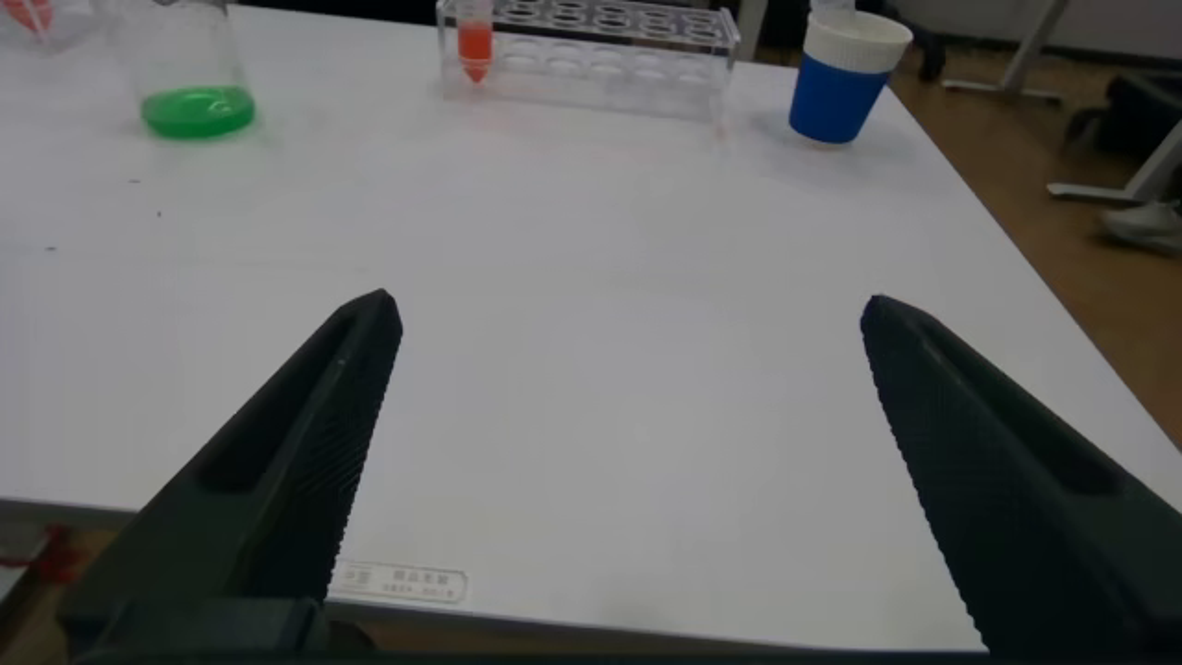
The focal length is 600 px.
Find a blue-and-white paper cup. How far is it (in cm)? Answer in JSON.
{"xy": [856, 47], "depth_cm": 43.4}
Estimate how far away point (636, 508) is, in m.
0.245
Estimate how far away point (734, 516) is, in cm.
24.7
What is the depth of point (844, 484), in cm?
26.2
